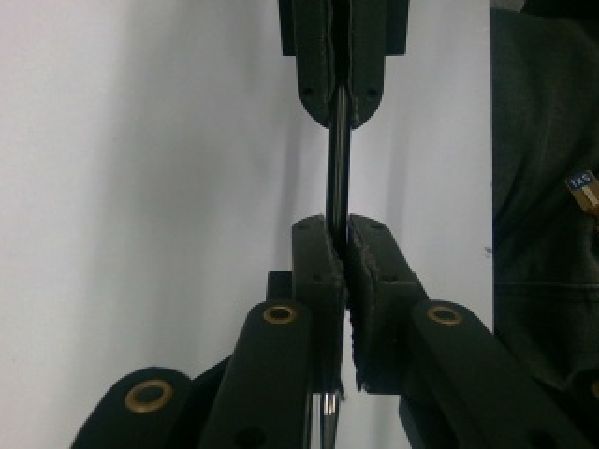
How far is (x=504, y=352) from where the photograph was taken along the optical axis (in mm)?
60

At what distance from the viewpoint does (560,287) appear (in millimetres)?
224

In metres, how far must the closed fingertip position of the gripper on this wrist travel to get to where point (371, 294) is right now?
0.039

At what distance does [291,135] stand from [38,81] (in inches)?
4.73

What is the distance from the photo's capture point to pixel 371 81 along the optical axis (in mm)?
90

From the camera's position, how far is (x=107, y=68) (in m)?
0.182

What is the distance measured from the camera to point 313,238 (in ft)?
0.304

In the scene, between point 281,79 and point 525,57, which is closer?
point 281,79

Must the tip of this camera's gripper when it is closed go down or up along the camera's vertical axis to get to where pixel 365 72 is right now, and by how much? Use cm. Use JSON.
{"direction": "up", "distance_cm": 4.0}

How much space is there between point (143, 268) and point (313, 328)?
11.4cm

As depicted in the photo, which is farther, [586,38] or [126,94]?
[586,38]

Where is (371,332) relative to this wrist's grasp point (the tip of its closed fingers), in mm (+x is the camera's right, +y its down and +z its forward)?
(3, 13, -37)

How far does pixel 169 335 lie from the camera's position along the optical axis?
0.520 feet

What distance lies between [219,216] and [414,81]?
3.87 inches

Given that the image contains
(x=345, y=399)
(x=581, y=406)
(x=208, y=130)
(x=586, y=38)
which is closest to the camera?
(x=581, y=406)

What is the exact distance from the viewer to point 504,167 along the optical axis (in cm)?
25.1

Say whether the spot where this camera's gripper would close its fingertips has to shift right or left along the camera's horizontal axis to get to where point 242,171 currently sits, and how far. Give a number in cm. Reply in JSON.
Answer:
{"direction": "left", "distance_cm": 3.4}

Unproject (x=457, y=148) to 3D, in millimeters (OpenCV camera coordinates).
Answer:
(63, -30, 162)

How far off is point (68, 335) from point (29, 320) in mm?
19

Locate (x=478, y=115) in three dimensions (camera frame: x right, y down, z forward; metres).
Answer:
(0.073, -0.045, 0.164)

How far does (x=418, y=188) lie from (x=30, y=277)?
0.163 m

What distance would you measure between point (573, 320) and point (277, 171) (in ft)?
0.595

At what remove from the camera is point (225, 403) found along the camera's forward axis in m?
0.052

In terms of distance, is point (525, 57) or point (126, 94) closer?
point (126, 94)

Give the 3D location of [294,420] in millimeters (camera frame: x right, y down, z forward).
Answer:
(-1, 24, 50)

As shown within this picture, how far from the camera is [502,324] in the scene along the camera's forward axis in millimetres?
258

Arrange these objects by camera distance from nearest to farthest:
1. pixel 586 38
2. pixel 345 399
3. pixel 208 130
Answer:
pixel 345 399 < pixel 208 130 < pixel 586 38
